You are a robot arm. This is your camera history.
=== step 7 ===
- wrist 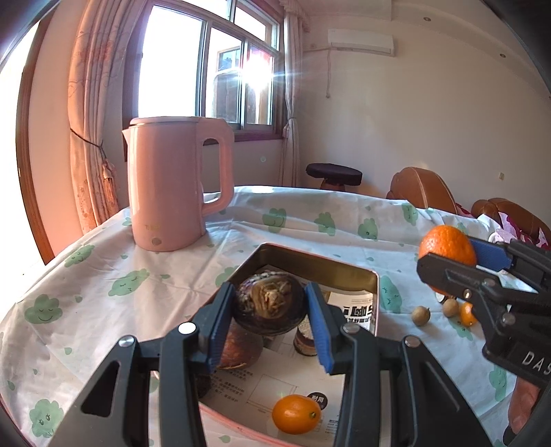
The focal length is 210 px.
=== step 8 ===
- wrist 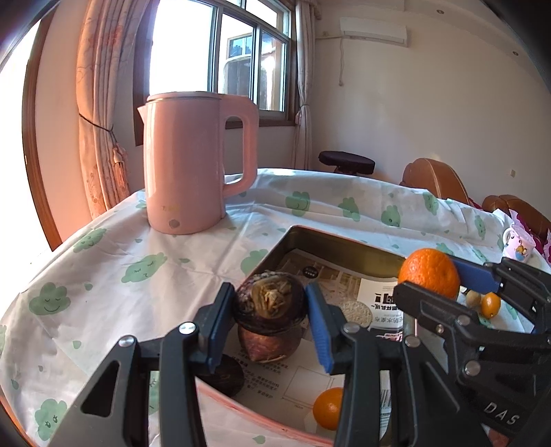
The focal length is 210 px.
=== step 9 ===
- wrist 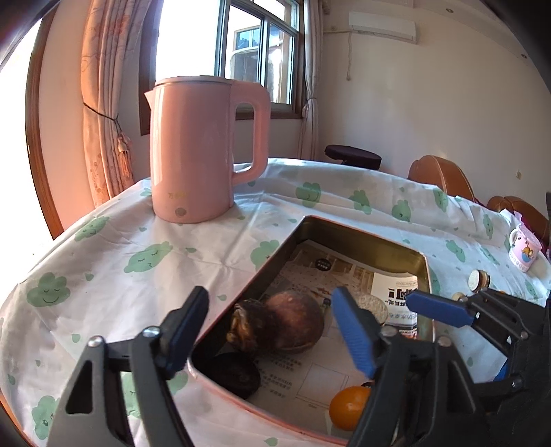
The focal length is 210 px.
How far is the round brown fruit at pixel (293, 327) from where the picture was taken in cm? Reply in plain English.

The round brown fruit at pixel (293, 327) is at a depth of 12.3 cm.

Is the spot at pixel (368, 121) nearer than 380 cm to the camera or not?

yes

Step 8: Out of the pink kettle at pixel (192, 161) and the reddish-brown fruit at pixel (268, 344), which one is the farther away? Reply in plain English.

When the pink kettle at pixel (192, 161) and the reddish-brown fruit at pixel (268, 344) are compared by camera distance, the farther is the pink kettle.

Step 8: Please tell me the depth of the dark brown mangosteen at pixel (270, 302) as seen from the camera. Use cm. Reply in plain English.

The distance from the camera to the dark brown mangosteen at pixel (270, 302) is 9.7 cm.

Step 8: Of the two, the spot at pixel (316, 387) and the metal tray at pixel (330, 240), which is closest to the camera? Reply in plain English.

In the comparison between the spot at pixel (316, 387) and the metal tray at pixel (330, 240), the closer to the camera is the spot at pixel (316, 387).

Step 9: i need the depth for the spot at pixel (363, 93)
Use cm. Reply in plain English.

Seen from the camera, the spot at pixel (363, 93) lies at a depth of 180.7 cm.

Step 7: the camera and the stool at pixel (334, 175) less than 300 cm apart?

yes

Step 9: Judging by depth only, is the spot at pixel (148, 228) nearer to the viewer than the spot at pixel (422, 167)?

yes

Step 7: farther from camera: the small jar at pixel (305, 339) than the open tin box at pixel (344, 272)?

no

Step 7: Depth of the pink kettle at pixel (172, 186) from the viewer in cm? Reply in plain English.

The z-distance from the camera to the pink kettle at pixel (172, 186) is 28.9 cm.

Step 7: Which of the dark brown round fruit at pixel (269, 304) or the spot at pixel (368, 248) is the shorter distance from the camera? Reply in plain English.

For the dark brown round fruit at pixel (269, 304) versus the spot at pixel (368, 248), closer to the camera is the dark brown round fruit at pixel (269, 304).

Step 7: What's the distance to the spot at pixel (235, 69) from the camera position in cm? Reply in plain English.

Relative to the camera, the spot at pixel (235, 69) sits at a depth of 135.9 cm.

